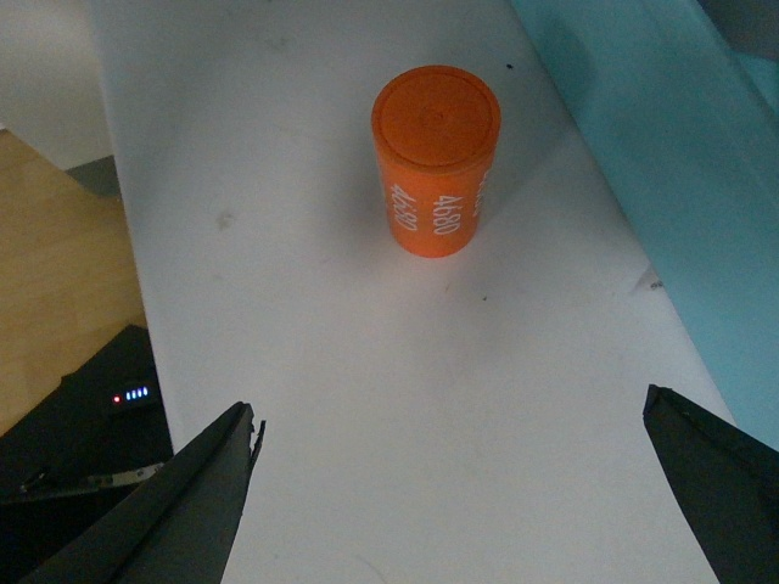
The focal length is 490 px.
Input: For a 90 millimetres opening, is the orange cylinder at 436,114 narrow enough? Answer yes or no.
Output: Yes.
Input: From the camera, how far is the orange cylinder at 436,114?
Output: Maybe 6.6 inches.
